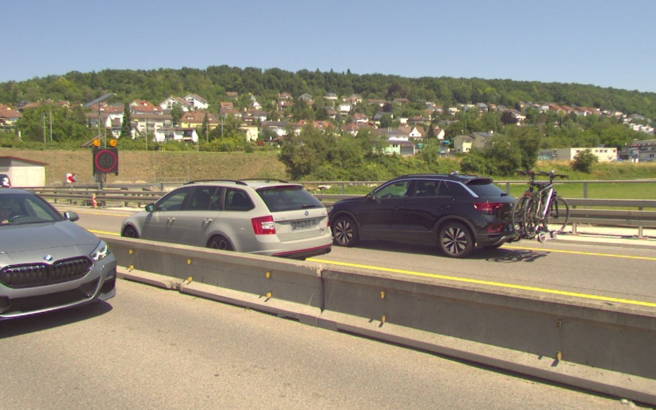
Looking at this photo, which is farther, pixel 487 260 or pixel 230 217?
pixel 487 260

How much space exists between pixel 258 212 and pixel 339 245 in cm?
127

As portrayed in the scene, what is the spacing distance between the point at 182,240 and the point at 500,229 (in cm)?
537

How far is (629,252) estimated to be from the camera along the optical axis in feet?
32.1

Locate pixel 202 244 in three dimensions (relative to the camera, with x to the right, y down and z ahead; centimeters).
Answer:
(-195, 59, 778)

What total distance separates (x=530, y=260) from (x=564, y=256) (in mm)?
958

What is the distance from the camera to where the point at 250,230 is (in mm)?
7070

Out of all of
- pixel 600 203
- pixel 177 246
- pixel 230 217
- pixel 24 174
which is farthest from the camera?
pixel 24 174

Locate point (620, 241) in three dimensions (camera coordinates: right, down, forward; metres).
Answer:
(6.17, 0.74, 10.63)

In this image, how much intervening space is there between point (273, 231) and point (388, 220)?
3.80m

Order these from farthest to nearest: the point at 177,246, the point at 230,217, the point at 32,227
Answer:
the point at 177,246
the point at 230,217
the point at 32,227

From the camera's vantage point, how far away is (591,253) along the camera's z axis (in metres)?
9.61

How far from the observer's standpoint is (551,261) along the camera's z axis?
28.5 feet

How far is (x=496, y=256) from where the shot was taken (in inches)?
341

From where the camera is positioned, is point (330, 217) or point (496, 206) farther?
point (496, 206)

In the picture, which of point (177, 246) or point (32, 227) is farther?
point (177, 246)

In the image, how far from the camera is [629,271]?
764 cm

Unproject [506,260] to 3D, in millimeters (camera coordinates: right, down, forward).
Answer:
(3122, 942, 8819)

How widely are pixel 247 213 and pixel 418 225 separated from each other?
379 cm

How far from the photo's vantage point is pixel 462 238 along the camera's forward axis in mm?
9054

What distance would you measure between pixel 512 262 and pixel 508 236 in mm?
433

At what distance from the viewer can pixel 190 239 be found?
7.94 meters

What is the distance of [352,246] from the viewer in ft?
24.9
